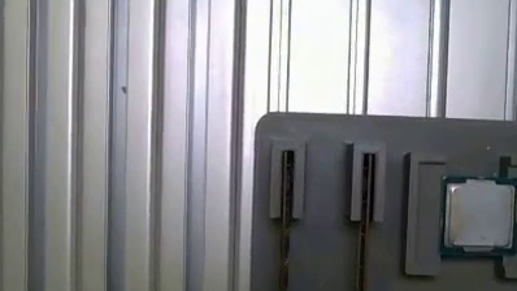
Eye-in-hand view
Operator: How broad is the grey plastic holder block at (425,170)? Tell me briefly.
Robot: Maybe 0.6 inches.
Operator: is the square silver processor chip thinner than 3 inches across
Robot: Yes
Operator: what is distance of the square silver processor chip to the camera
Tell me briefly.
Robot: Somewhere near 9.3 inches.
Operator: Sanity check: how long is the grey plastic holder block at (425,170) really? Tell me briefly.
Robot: around 2.2 inches
